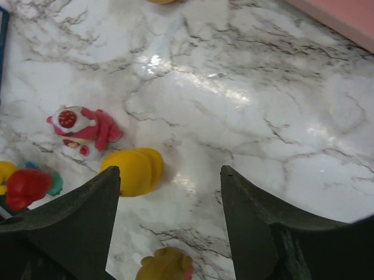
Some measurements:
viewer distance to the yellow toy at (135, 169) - 18.9 centimeters
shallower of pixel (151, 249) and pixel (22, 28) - pixel (151, 249)
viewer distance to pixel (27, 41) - 27.9 centimeters
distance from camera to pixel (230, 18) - 21.5 centimeters
